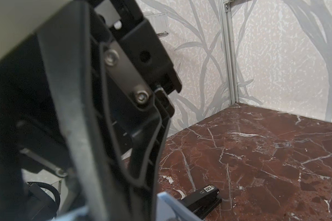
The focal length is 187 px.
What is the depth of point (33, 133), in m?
0.077
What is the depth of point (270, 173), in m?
0.431
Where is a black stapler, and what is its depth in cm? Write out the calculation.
Pixel: (203, 200)
Endpoints: (195, 190), (213, 210)
Span in the image = sqrt((213 - 195)^2 + (210 - 190)^2) = 27 px
Physical span: about 5.4 cm
Distance = focal length * physical span / span in the image = 187 * 5.4 / 27 = 37.4 cm
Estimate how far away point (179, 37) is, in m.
0.703
